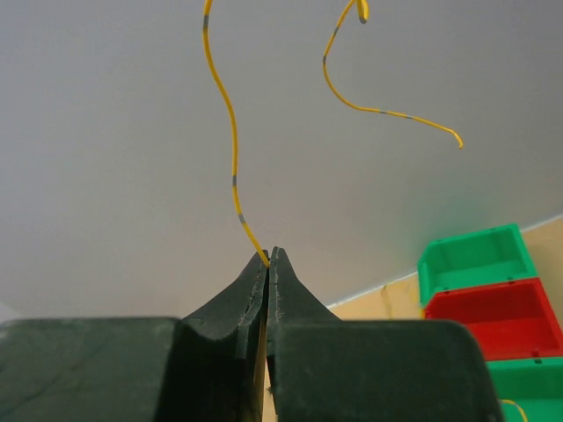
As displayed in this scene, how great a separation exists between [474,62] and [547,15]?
10.1 centimetres

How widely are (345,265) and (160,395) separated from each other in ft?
2.263

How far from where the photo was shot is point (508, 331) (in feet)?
1.692

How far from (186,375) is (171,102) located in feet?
1.763

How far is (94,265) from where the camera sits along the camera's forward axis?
688 mm

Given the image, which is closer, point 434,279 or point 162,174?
point 162,174

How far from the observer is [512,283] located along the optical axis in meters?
0.491

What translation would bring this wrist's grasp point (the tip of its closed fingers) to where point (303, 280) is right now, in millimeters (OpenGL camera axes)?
(46, -120, -572)

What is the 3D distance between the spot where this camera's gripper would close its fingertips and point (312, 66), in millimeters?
422

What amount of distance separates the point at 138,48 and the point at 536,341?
0.692 metres

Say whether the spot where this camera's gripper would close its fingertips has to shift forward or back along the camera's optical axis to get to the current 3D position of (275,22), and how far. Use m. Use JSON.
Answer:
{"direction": "forward", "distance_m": 0.316}

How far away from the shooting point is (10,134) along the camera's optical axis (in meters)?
0.533

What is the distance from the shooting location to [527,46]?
491 millimetres

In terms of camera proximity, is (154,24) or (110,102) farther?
(110,102)

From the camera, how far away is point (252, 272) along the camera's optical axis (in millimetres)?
114

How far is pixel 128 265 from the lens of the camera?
69.0cm

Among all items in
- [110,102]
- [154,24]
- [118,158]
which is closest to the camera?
[154,24]

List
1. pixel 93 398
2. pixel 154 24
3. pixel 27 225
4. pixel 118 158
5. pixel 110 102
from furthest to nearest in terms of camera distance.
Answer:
pixel 27 225 → pixel 118 158 → pixel 110 102 → pixel 154 24 → pixel 93 398

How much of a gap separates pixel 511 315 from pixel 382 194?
0.887ft

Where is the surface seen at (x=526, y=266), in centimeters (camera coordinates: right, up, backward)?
(35.4, -7.7, -49.9)

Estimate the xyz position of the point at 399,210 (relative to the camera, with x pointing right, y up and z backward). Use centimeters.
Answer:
(21.3, 0.6, -63.5)

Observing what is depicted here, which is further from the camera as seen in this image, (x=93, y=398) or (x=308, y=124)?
(x=308, y=124)

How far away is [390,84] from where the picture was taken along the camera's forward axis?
1.693 ft

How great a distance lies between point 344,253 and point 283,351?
0.668 m

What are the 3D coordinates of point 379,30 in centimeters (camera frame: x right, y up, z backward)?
(13.3, 25.3, -47.6)

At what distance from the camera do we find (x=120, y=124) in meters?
0.532

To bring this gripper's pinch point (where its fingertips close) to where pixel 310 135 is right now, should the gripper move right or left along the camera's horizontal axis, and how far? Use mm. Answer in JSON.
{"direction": "right", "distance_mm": 48}
